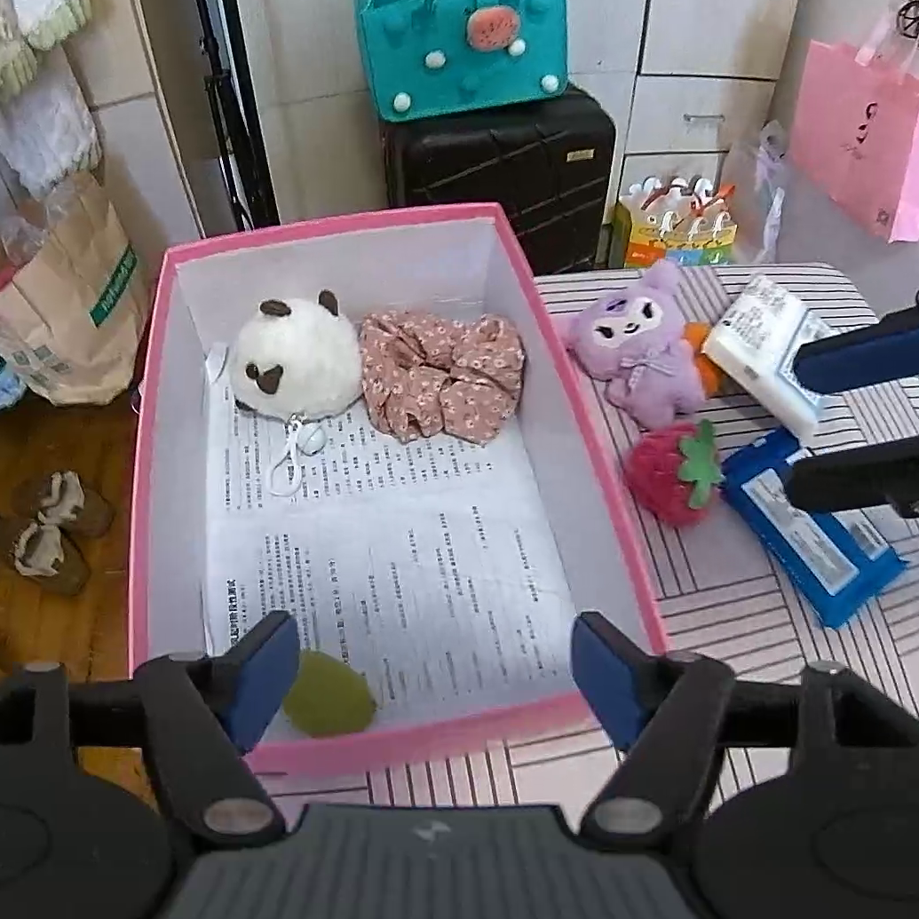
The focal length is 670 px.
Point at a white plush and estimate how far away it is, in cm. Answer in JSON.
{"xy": [293, 361], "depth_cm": 37.1}
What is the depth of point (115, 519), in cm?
113.7
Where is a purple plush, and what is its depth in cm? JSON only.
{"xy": [629, 341], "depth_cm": 41.3}
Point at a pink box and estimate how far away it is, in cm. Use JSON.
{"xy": [456, 261], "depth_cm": 40.0}
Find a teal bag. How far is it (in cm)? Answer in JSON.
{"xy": [476, 36], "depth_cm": 75.2}
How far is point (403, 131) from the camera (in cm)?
87.7
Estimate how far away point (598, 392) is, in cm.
43.5
